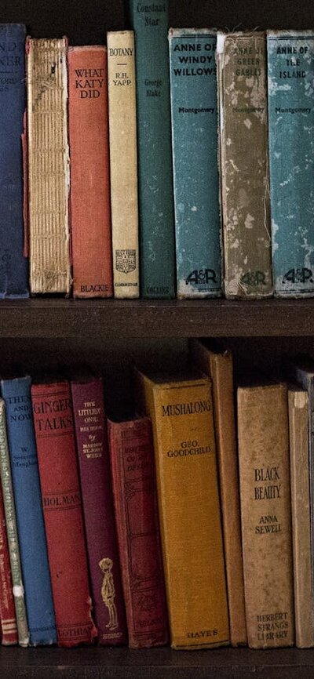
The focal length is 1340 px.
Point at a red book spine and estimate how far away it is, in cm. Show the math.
Location: (62, 513)
Opposite edges: (50, 383), (76, 644)
Size in the image = sqrt((76 - 50)**2 + (644 - 383)**2) = 262 px
True size ~ 19.1 cm
Distance = focal length * true size / size in the image = 1340 * 19.1 / 262 = 97.7 cm
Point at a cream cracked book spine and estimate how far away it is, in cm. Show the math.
Location: (47, 165)
Opposite edges: (47, 40), (49, 292)
Size in the image = sqrt((49 - 47)**2 + (292 - 40)**2) = 252 px
True size ~ 17.7 cm
Distance = focal length * true size / size in the image = 1340 * 17.7 / 252 = 94.1 cm
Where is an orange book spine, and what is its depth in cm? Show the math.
Location: (89, 173)
Opposite edges: (86, 49), (93, 295)
Size in the image = sqrt((93 - 86)**2 + (295 - 49)**2) = 246 px
True size ~ 17.4 cm
Distance = focal length * true size / size in the image = 1340 * 17.4 / 246 = 94.8 cm
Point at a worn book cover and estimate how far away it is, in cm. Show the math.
Location: (227, 475)
Opposite edges: (210, 343), (241, 642)
Size in the image = sqrt((241 - 210)**2 + (642 - 343)**2) = 301 px
True size ~ 21.6 cm
Distance = focal length * true size / size in the image = 1340 * 21.6 / 301 = 96.2 cm
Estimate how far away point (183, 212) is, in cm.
93.8
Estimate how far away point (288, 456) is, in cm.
95.6
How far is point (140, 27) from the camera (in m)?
0.929
